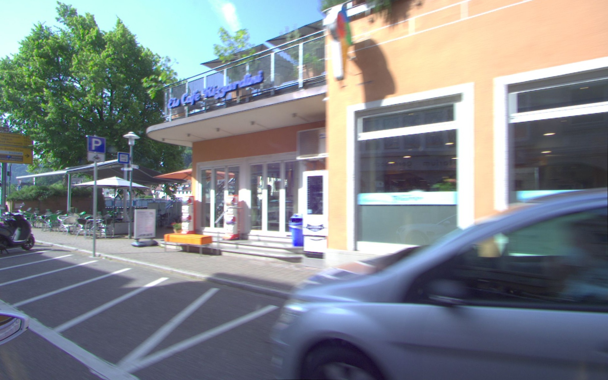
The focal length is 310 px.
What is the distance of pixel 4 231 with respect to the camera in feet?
27.7

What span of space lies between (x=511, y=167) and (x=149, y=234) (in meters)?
10.2

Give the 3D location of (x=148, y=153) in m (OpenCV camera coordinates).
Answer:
(-10.16, -2.66, 20.24)

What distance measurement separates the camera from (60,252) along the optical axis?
8742 mm

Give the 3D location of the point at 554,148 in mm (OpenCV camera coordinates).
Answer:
(7326, -1331, 9102)

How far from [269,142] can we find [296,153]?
95 centimetres

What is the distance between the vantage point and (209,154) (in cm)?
1015

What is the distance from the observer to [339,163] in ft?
19.5

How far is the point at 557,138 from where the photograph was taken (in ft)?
28.3

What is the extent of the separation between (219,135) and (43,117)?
1338cm

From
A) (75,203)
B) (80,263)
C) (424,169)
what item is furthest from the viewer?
(75,203)

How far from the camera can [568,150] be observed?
373 inches

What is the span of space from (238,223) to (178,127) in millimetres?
3225

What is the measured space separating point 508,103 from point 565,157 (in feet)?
23.1

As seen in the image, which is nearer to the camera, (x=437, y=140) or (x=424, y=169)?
(x=437, y=140)

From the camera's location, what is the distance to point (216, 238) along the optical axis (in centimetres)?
940

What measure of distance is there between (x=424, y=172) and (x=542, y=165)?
3417mm

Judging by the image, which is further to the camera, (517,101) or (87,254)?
(87,254)

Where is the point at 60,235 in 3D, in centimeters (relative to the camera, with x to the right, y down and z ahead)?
(-992, 157, 1266)

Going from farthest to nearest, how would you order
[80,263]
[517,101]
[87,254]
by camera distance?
[87,254], [80,263], [517,101]

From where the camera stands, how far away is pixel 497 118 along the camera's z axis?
455 cm

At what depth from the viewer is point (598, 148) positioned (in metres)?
7.76

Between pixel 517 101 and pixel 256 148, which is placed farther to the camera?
pixel 256 148
